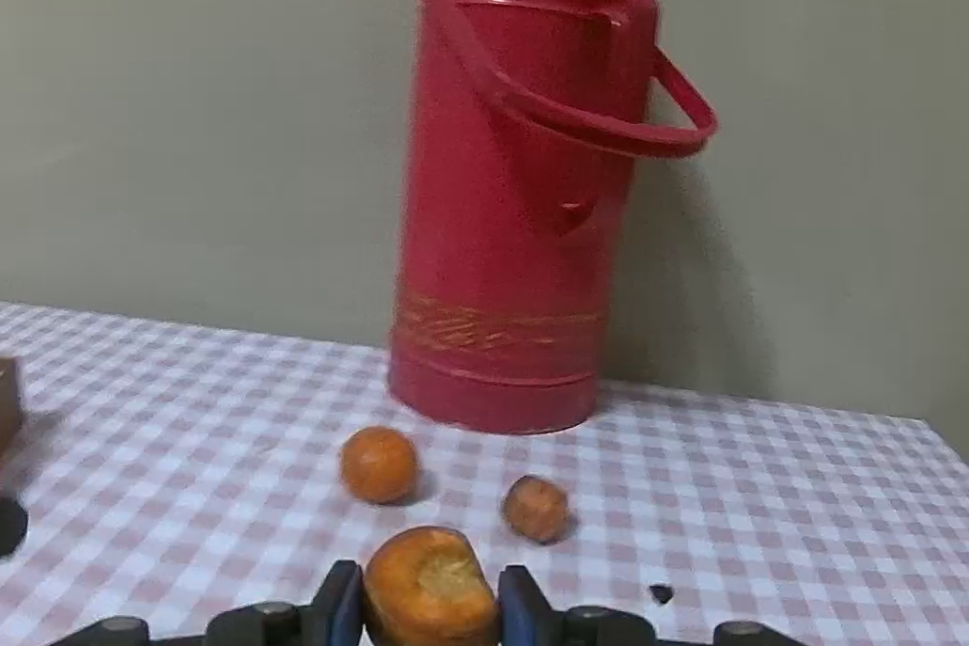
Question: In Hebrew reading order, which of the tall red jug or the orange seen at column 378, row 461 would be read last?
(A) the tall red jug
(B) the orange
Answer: B

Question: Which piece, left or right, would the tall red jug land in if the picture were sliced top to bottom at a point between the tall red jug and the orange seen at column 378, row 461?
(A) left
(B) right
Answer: B

